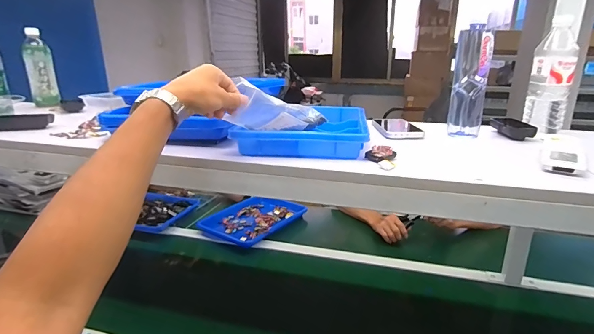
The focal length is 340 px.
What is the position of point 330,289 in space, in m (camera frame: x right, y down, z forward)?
(0.126, 0.446, 1.224)

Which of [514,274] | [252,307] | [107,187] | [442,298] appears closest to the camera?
[107,187]

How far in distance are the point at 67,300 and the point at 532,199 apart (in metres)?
0.502

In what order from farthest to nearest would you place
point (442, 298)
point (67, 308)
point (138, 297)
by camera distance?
point (138, 297)
point (442, 298)
point (67, 308)

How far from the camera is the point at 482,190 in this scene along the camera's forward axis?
1.376ft

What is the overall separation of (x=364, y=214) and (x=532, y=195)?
2.444 ft

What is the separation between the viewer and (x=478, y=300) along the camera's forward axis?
3.031ft

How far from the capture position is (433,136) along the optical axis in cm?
64.3

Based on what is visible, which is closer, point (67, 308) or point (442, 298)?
point (67, 308)

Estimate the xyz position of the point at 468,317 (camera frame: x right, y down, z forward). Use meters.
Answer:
(0.500, 0.436, 0.944)

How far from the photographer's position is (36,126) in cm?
74.4

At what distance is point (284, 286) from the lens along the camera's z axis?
48.62 inches

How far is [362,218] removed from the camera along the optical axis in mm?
1131

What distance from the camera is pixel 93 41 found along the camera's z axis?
228.9cm

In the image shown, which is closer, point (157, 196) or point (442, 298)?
point (442, 298)

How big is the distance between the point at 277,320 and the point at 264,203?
16.79 inches

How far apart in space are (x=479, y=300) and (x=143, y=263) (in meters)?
1.232

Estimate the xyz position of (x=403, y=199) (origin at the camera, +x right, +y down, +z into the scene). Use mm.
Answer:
(153, 46, 468)

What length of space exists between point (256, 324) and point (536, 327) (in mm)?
889

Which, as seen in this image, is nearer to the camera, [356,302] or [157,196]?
[356,302]

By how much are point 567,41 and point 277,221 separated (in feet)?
2.933

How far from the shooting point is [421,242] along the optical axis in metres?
1.119

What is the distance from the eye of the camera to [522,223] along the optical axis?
1.370 feet
